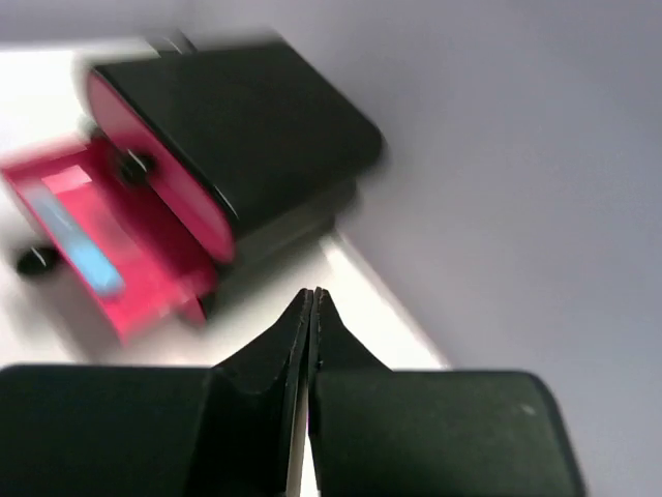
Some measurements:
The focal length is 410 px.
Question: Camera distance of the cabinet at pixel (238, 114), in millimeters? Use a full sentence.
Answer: Seen from the camera, the cabinet at pixel (238, 114) lies at a depth of 313 millimeters.

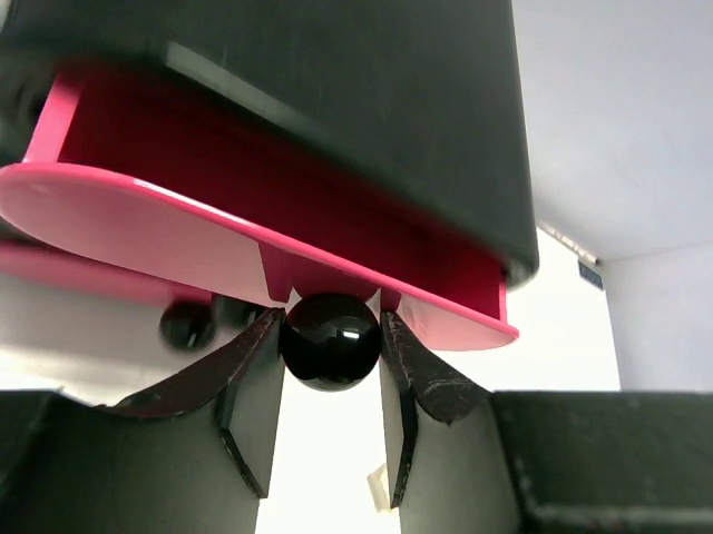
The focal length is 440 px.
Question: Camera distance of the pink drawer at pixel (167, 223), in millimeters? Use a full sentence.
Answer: Seen from the camera, the pink drawer at pixel (167, 223) lies at a depth of 99 millimeters.

